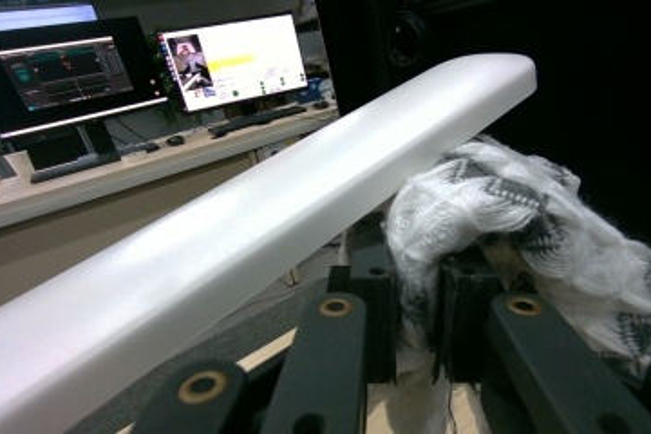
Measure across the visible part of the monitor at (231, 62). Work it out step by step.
Real span ≈ 59.5 cm
Edge pixels: (171, 73), (301, 51)
Span in pixels = √((301 − 171)² + (73 − 51)²) = 132 px
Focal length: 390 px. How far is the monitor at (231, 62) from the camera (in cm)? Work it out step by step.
Distance = focal length × real span / span in pixels = 390 × 59.5 / 132 = 175.8 cm
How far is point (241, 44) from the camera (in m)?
1.786
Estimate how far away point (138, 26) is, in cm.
161.6
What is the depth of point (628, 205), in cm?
104.1
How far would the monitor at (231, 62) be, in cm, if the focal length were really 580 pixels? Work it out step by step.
Distance = focal length × real span / span in pixels = 580 × 59.5 / 132 = 261.4 cm
